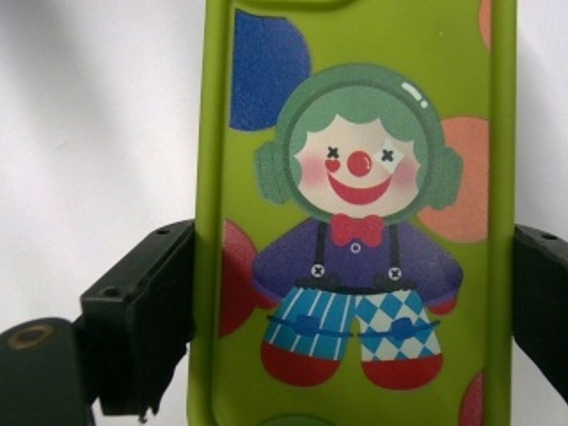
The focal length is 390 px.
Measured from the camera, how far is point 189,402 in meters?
0.081

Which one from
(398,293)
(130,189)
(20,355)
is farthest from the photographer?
(130,189)

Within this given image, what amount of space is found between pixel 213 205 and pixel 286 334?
3.0cm

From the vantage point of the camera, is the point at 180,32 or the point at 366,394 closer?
the point at 366,394

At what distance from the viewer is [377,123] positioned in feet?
0.257

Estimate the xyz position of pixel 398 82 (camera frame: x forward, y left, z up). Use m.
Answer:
(0.078, -0.024, 0.027)

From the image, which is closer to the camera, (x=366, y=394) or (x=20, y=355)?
(x=20, y=355)

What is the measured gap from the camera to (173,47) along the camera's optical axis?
0.518 ft

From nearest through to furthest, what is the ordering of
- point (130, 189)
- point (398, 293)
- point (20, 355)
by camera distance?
point (20, 355) < point (398, 293) < point (130, 189)

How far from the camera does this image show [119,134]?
0.156m

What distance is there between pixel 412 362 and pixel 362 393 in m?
0.012

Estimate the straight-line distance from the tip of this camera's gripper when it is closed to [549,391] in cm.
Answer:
9.1

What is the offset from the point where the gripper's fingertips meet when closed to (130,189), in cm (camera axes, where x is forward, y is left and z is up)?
(4.1, 7.5, 1.6)

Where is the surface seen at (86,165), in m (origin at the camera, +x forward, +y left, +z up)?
(0.156, 0.077, 0.018)

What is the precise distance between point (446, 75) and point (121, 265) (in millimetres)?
73

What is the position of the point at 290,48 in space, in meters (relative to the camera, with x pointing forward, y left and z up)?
(0.081, -0.001, 0.035)

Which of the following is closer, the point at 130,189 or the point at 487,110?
the point at 487,110

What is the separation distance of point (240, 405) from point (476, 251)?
0.057 metres

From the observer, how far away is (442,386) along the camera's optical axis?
0.246 ft

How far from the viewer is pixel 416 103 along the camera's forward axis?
78 millimetres

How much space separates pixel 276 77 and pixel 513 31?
0.164 ft

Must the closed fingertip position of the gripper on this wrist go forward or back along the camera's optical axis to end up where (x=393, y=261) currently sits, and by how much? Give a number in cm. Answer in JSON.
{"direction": "back", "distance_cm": 3.5}

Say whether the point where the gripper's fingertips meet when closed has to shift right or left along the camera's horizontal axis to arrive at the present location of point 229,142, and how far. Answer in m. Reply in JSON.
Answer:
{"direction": "left", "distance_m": 0.028}

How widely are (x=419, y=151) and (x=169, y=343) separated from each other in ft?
0.200

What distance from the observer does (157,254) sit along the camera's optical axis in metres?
0.072

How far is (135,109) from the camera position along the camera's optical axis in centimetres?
15.6

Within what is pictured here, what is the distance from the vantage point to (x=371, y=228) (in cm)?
7.7
